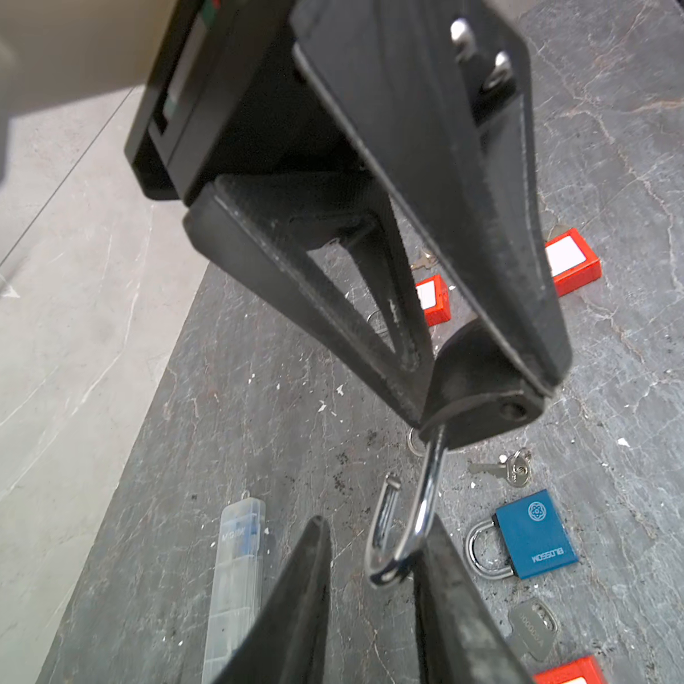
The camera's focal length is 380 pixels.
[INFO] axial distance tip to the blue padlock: 0.091m
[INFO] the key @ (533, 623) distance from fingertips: 0.185m
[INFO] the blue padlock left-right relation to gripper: right
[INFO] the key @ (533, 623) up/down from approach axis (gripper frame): 0.149m down
